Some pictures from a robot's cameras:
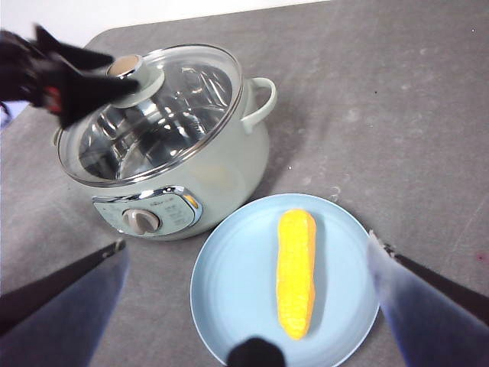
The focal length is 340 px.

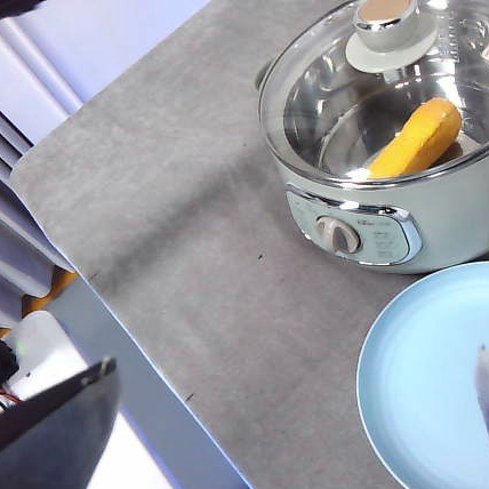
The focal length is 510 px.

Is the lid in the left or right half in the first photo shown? left
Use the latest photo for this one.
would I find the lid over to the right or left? right
